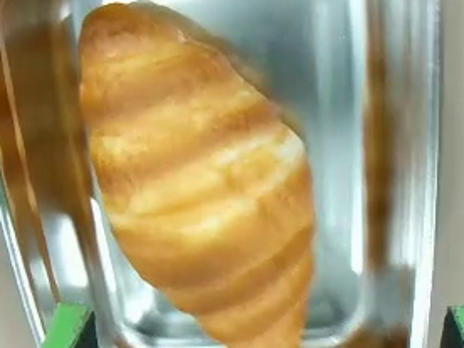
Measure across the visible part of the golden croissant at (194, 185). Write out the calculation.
Physical size ≈ 6.5 cm
Opposite edges: (107, 210), (304, 154)
Size in the image = √((304 − 107)² + (210 − 154)²) = 205 px
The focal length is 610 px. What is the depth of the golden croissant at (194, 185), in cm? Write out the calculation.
Distance = focal length × physical size / size in the image = 610 × 6.5 / 205 = 19.3 cm
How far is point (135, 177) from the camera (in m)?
0.180
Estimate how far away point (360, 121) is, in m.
0.215
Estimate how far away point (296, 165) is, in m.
0.194
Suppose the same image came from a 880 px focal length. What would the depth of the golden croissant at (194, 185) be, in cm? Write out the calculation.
Distance = focal length × physical size / size in the image = 880 × 6.5 / 205 = 27.9 cm
